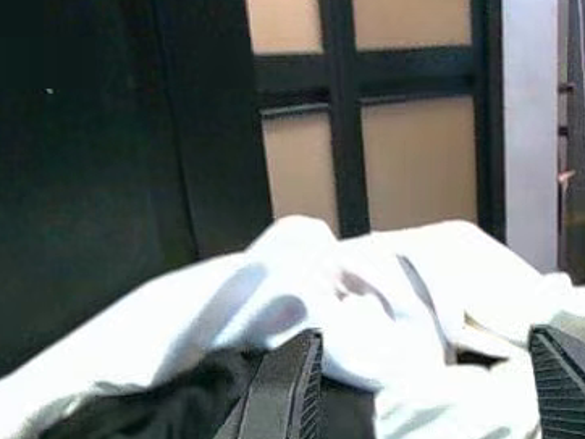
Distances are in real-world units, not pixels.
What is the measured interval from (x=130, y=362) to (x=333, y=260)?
0.132 m

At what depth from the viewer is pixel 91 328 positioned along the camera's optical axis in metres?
0.441

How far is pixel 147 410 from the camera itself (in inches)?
13.54

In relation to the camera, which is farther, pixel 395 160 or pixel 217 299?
pixel 395 160

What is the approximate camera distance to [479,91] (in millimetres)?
1116

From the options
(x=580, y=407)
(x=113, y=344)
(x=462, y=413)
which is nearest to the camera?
(x=580, y=407)

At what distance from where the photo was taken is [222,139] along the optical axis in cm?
59.7

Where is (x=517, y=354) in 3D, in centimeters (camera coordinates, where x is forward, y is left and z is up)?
(26.5, -9.6, -5.7)

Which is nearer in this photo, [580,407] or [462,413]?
[580,407]

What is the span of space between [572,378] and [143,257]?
0.496 m

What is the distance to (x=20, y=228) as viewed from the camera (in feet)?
1.614

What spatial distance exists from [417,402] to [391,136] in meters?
0.816

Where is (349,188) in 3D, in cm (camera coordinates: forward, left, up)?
(100.3, -9.1, 4.8)

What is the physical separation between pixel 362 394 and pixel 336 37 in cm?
78.1

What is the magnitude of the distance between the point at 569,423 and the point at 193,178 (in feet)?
1.679

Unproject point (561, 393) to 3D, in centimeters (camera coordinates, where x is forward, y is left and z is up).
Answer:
(9.2, -4.1, -2.6)

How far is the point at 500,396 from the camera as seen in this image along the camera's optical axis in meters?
0.246

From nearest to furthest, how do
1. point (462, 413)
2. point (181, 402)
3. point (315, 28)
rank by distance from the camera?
point (462, 413)
point (181, 402)
point (315, 28)

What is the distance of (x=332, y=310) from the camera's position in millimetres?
290

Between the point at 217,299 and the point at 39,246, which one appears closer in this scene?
the point at 217,299

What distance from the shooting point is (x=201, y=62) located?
0.576 metres

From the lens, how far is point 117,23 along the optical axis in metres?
0.524

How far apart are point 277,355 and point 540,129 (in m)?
1.182
